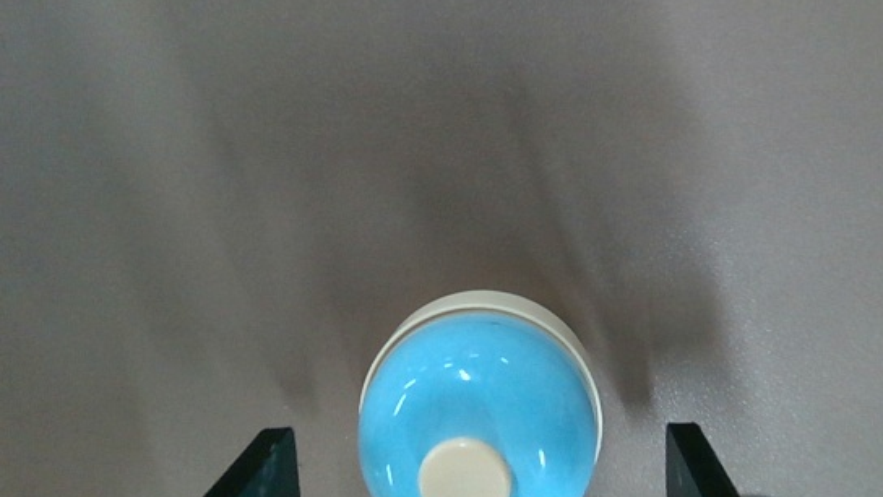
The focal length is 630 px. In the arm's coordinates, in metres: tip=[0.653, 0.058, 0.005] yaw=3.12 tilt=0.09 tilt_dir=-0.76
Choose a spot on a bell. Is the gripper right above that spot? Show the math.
Bell: at (479, 432)
Where the gripper would land: (481, 436)
Gap right in the image: about 0.004 m
Gap up in the image: about 0.013 m
Image right, in the arm's axes = (cos(yaw), sin(yaw)) = (cos(3.12), sin(3.12)) = (-1.000, 0.022)
Image up, in the arm's axes = (-sin(yaw), cos(yaw)) = (-0.022, -1.000)
Move = gap right * image right + gap up * image up = 0.004 * (-1.000, 0.022) + 0.013 * (-0.022, -1.000) = (-0.004, -0.013) m
Goal = tip + move = (0.653, 0.058) + (-0.004, -0.013) = (0.649, 0.045) m
Length of the move = sqrt((-0.004)^2 + (-0.013)^2) = 0.014 m
Lined up (within 0.02 m)? 0.014 < 0.02, so yes
